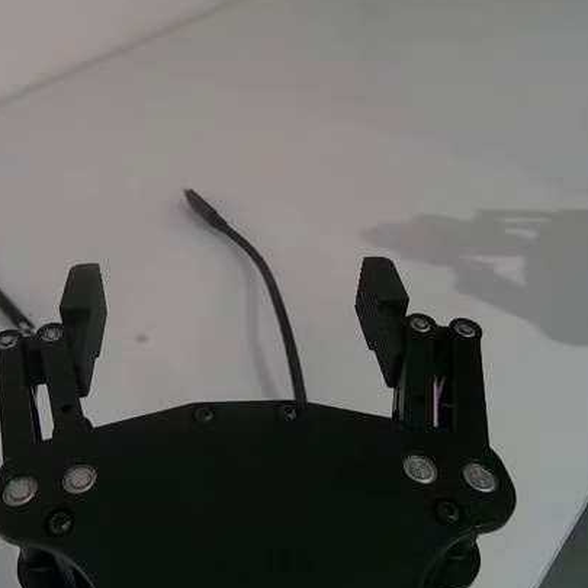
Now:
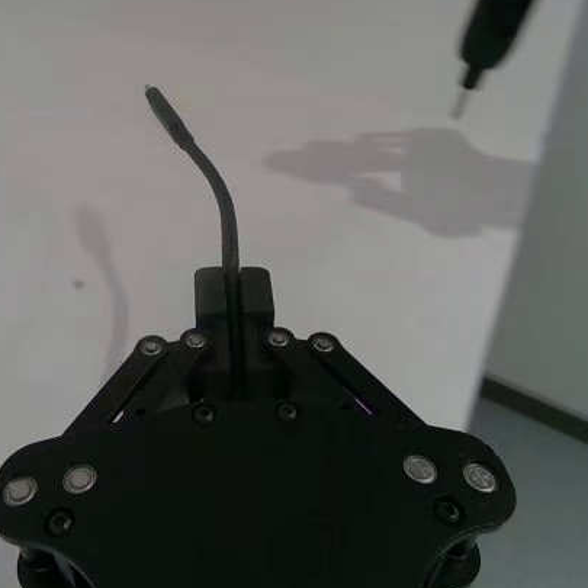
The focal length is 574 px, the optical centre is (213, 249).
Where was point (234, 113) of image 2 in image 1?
[347, 181]
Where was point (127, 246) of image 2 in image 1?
[199, 309]
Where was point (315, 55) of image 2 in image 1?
[454, 123]
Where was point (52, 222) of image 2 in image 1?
[137, 278]
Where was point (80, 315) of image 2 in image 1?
[135, 374]
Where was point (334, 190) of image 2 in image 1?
[438, 273]
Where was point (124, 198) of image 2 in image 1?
[211, 260]
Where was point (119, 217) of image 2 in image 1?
[201, 279]
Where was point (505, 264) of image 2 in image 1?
out of view
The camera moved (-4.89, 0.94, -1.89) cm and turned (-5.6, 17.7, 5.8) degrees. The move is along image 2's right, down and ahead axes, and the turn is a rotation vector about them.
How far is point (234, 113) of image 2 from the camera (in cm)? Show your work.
Same point in image 1: (347, 181)
Lens distortion: small
Corrected for the turn = (347, 181) rotated by (5.6, -17.7, -5.8) degrees = (158, 121)
Shift in x = 158 - 234 = -76 px
Pixels from centre = 158 - 213 = -55 px
Depth = (focal length * move right - pixels from centre * move ahead) / shift = (574 * (-4.89) - (-55) * (-1.89)) / (-76) = (-2806.86 - 103.95) / (-76) = -2910.81 / (-76) = 38.3 cm
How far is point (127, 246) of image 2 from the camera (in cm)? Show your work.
Same point in image 1: (199, 309)
Lens distortion: small
Corrected for the turn = (199, 309) rotated by (5.6, -17.7, -5.8) degrees = (19, 265)
Shift in x = 19 - 127 = -108 px
Pixels from centre = 19 - 213 = -194 px
Depth = (focal length * move right - pixels from centre * move ahead) / shift = (574 * (-4.89) - (-194) * (-1.89)) / (-108) = (-2806.86 - 366.66) / (-108) = -3173.52 / (-108) = 29.4 cm
